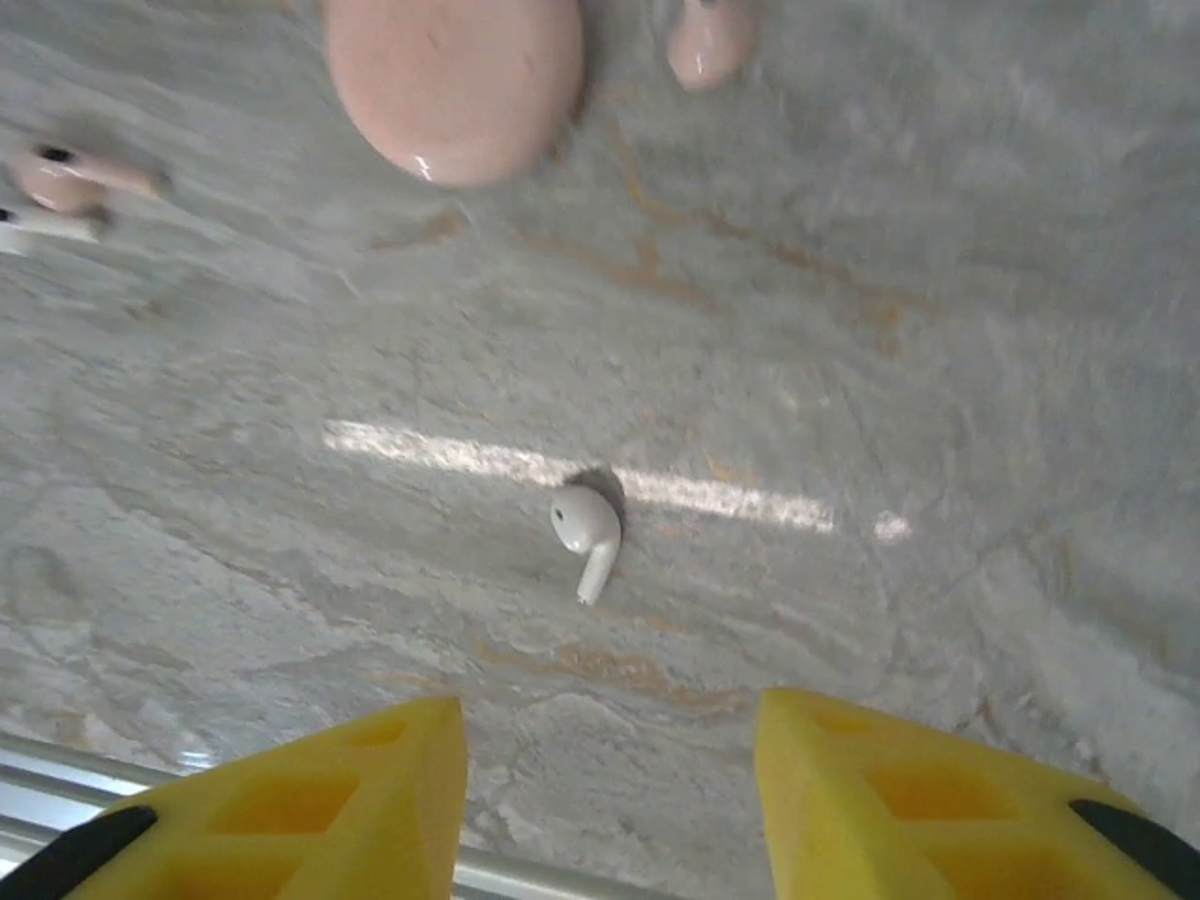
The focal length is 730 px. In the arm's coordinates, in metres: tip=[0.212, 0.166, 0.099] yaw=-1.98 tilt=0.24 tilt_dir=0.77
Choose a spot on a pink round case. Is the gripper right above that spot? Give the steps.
Pink round case: pixel (456, 85)
Where the gripper would land: (688, 473)
Error right in the image ≈ -0.042 m
Error up in the image ≈ 0.083 m
Image right, in the arm's axes = (cos(yaw), sin(yaw)) = (cos(-1.98), sin(-1.98)) = (-0.398, -0.917)
Image up, in the arm's axes = (-sin(yaw), cos(yaw)) = (0.917, -0.398)
Move = error right × image right + error up × image up = -0.042 × (-0.398, -0.917) + 0.083 × (0.917, -0.398) = (0.093, 0.005) m
Target = tip + move = (0.212, 0.166) + (0.093, 0.005) = (0.305, 0.171) m
Length of the move = √(0.093² + 0.005²) = 0.093 m
Lined up (within 0.02 m)? 0.093 ≥ 0.02, so no
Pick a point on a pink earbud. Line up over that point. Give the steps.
Pink earbud: pixel (709, 42)
Where the gripper would land: (688, 473)
Error right in the image ≈ 0.004 m
Error up in the image ≈ 0.090 m
Image right, in the arm's axes = (cos(yaw), sin(yaw)) = (cos(-1.98), sin(-1.98)) = (-0.398, -0.917)
Image up, in the arm's axes = (-sin(yaw), cos(yaw)) = (0.917, -0.398)
Move = error right × image right + error up × image up = 0.004 × (-0.398, -0.917) + 0.090 × (0.917, -0.398) = (0.081, -0.039) m
Target = tip + move = (0.212, 0.166) + (0.081, -0.039) = (0.293, 0.127) m
Length of the move = √(0.081² + (-0.039)²) = 0.090 m
Lined up before moving (within 0.02 m)? 0.090 ≥ 0.02, so no
